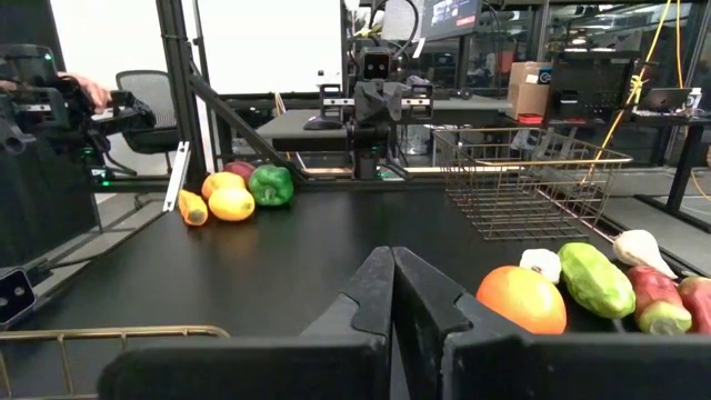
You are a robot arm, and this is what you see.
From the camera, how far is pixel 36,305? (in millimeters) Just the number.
392

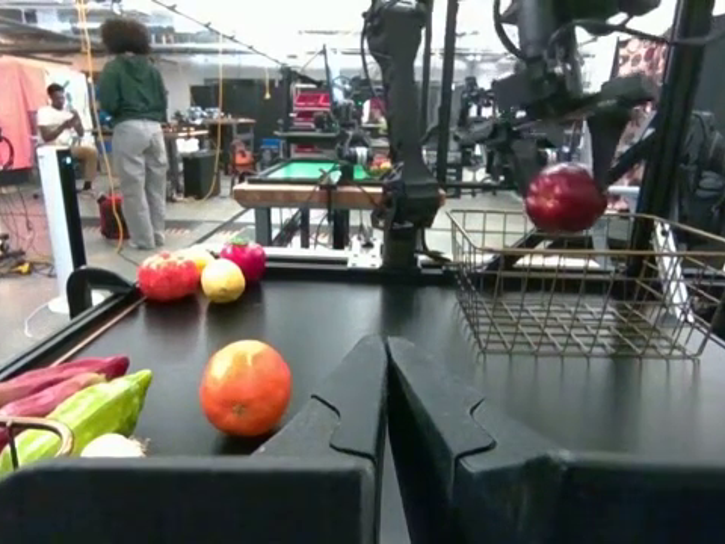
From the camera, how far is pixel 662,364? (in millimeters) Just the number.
531

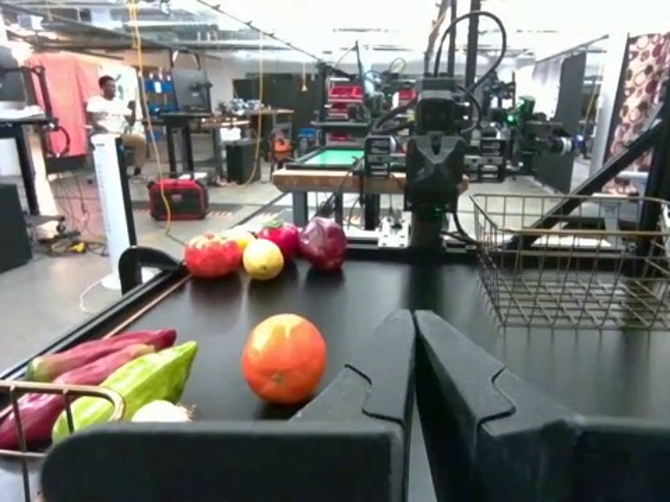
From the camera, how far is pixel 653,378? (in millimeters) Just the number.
409

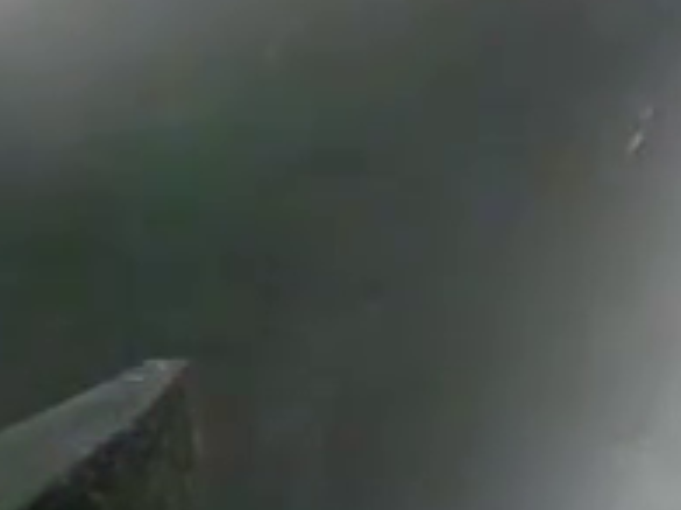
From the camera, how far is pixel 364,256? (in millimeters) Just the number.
319

